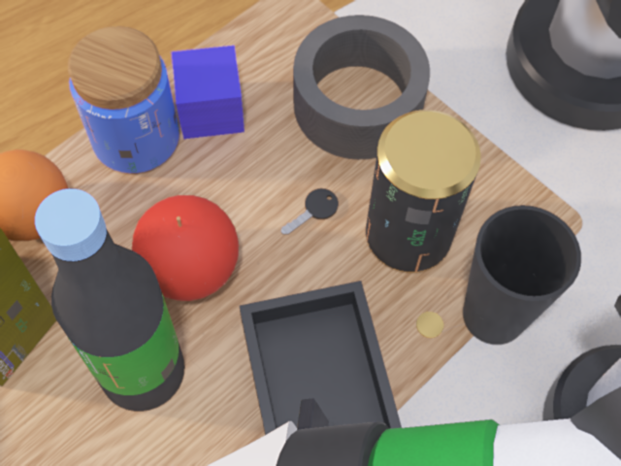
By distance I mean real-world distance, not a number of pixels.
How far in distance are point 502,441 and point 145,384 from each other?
0.329m

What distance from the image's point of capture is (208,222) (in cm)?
60.7

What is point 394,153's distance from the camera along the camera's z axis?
56.7 centimetres

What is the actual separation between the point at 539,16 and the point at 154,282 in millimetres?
411

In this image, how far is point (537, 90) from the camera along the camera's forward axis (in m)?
0.712

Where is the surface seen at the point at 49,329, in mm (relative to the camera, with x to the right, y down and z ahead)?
(-186, 69, 640)

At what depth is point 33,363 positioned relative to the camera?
62.9 cm

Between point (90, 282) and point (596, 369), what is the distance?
1.118 ft

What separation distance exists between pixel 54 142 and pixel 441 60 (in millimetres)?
1007

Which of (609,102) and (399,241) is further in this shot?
(609,102)

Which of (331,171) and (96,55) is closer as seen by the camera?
(96,55)

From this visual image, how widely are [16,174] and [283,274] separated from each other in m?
0.202

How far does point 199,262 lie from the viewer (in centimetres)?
60.0

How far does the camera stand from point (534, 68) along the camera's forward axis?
0.708 meters

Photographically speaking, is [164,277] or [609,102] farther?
[609,102]

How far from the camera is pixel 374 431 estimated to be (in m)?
0.308

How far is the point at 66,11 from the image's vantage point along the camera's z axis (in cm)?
172.0

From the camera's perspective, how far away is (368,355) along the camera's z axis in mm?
622

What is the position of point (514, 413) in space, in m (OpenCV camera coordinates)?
(0.141, 0.124, 0.619)

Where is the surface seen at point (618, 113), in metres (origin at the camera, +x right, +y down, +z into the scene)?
(0.240, -0.093, 0.698)

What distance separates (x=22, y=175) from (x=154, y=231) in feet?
0.342
